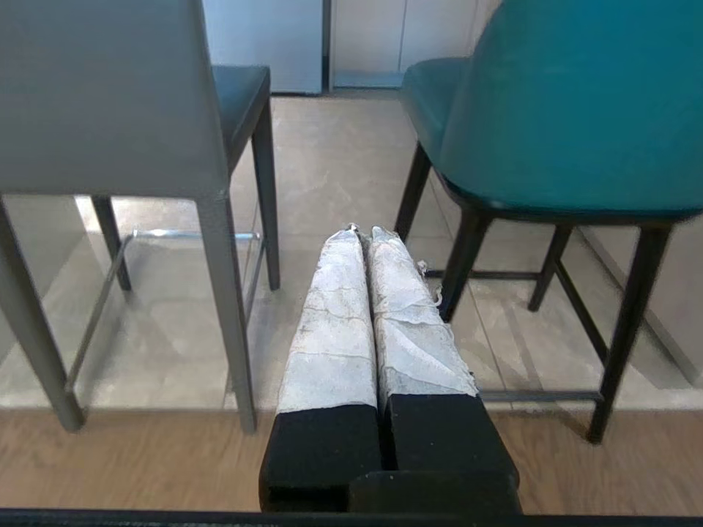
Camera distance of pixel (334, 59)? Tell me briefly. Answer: The depth is 2283 millimetres.
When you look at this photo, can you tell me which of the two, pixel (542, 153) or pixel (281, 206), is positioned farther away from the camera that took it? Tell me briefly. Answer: Pixel (281, 206) is further.
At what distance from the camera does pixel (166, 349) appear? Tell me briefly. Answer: 1053 millimetres.
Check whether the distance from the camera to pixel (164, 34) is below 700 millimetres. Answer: Yes.
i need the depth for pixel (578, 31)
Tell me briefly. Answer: Looks like 429 millimetres.
